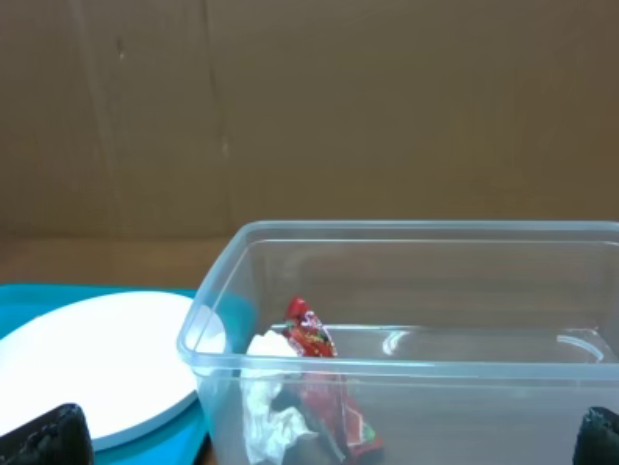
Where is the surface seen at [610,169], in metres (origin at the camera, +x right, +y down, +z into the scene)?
(0.340, -0.071, 0.558)

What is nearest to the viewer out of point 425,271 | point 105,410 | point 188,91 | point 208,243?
point 105,410

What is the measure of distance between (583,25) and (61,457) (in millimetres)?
579

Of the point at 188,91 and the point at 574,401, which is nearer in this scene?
the point at 574,401

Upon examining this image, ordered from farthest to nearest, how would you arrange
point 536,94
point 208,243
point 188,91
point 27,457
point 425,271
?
1. point 208,243
2. point 188,91
3. point 536,94
4. point 425,271
5. point 27,457

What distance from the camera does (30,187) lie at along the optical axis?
0.651 metres

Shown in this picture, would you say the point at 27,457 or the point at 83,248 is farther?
the point at 83,248

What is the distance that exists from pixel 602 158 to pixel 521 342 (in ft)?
0.891

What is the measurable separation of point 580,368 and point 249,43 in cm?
45.4

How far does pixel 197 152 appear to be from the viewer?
60.5cm

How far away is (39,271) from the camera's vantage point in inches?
23.15

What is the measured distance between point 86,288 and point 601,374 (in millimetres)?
451

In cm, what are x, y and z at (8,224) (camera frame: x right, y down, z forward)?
(-39.4, -1.0, 67.8)

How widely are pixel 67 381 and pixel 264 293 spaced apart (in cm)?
16.5

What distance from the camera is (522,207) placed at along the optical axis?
588 millimetres

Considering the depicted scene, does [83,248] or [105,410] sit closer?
[105,410]

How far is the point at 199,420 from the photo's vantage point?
1.141ft

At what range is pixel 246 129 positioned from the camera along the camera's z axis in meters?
0.588

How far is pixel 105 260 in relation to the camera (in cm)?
60.6

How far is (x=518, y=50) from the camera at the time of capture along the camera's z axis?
519mm

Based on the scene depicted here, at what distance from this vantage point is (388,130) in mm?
569

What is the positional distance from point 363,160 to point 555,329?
277 mm

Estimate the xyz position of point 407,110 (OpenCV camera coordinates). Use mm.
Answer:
(108, -134, 558)
